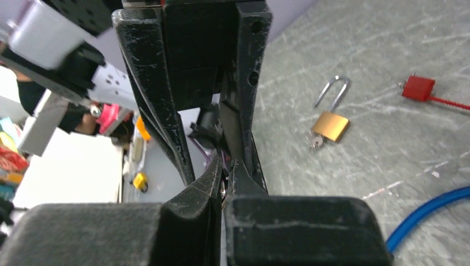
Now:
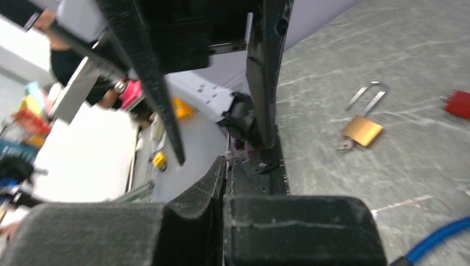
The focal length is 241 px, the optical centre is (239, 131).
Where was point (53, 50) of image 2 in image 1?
[18, 81]
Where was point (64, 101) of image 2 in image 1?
[33, 132]
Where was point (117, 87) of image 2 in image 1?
[94, 111]
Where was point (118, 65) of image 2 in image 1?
[74, 88]
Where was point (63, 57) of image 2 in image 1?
[32, 89]
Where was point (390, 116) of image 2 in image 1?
[355, 108]
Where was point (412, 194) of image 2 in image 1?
[384, 182]
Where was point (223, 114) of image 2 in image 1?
[192, 125]
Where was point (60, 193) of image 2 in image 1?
hidden
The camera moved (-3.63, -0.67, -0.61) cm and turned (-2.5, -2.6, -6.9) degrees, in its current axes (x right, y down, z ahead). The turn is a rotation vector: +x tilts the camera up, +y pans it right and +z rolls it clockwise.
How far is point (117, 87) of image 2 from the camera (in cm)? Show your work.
Same point in image 1: (94, 111)
Lens distortion: small
Corrected for the turn = (94, 111) rotated by (2.5, 2.6, 6.9) degrees = (112, 85)
Shift in x = 112 - 117 = -5 px, too small to triangulate
Depth by eye ≈ 137.5 cm
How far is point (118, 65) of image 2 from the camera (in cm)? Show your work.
Same point in image 1: (74, 88)
Lens distortion: small
Corrected for the turn = (74, 88) rotated by (2.5, 2.6, 6.9) degrees = (95, 60)
Shift in x = 95 - 118 = -23 px
Pixels from centre = 95 - 239 = -144 px
Depth = (focal length · move right - pixels from centre · move ahead) / shift = (241 · (-3.63) - (-144) · (-0.61)) / (-23) = (-874.83 - 87.84) / (-23) = -962.67 / (-23) = 41.9 cm
